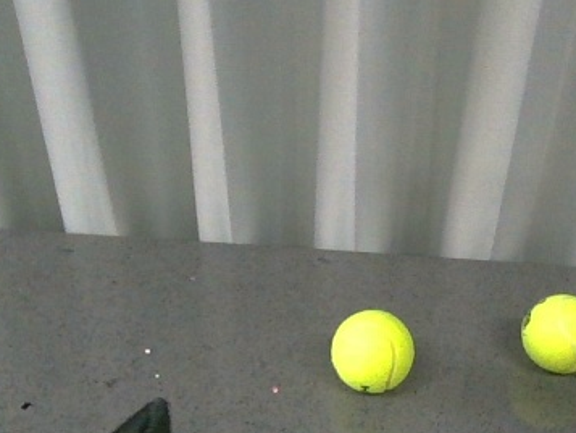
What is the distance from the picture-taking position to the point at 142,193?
2.553ft

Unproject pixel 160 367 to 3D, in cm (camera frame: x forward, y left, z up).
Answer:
(54.8, 10.8, -12.9)

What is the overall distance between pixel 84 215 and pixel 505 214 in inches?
18.95

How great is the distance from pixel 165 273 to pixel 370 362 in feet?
0.93

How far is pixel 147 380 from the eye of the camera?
0.53 meters

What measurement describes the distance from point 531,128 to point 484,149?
0.05 metres

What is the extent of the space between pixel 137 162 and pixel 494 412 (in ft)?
1.57

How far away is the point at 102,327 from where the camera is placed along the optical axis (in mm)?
603

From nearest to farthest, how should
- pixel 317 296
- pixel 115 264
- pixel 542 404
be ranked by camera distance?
pixel 542 404 → pixel 317 296 → pixel 115 264

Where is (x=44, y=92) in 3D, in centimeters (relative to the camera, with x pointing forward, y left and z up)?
(70.2, 25.0, 12.5)

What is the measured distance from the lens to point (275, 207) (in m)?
0.75

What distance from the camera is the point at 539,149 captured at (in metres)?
0.68

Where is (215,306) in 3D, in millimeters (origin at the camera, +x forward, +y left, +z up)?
(636, 71, -89)

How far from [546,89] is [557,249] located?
0.641 feet

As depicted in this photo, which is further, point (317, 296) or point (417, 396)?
point (317, 296)

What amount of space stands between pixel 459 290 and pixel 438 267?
0.166ft

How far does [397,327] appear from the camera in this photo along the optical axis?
1.661ft

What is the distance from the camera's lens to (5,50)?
2.341ft

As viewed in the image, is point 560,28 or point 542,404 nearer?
point 542,404

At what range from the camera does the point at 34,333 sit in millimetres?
592

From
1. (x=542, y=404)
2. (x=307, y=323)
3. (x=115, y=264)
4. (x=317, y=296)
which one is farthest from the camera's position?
(x=115, y=264)

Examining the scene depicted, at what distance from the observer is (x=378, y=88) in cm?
65.7
